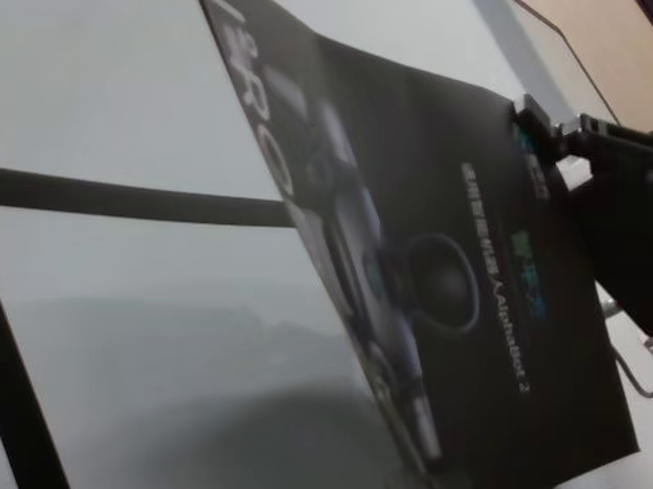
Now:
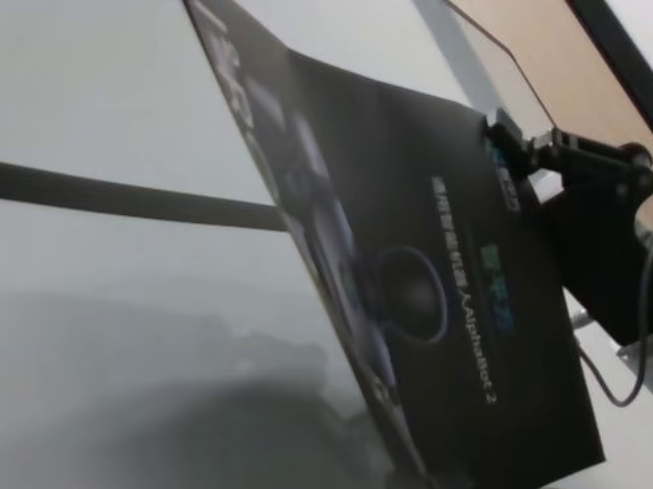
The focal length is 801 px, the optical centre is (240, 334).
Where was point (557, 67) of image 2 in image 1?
[608, 44]
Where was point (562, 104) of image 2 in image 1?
[614, 82]
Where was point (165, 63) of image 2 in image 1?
[217, 71]
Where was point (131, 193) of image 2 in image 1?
[189, 200]
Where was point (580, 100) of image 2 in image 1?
[632, 78]
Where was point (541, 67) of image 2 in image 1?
[592, 44]
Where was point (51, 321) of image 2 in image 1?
[120, 324]
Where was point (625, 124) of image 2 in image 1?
out of view
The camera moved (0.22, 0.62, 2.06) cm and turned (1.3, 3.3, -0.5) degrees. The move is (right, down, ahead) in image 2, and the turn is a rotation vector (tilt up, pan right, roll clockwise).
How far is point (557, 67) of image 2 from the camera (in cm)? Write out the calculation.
In image 1: (608, 44)
Lens distortion: small
Corrected for the turn = (608, 44) rotated by (-1.3, -3.3, 0.5) degrees = (553, 74)
Shift in y = 74 - 67 = 7 px, too small to triangulate
Depth ≈ 145.2 cm
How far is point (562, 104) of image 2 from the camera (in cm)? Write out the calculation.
In image 1: (614, 82)
Lens distortion: small
Corrected for the turn = (614, 82) rotated by (-1.3, -3.3, 0.5) degrees = (559, 111)
Shift in y = 111 - 104 = 7 px, too small to triangulate
Depth ≈ 143.9 cm
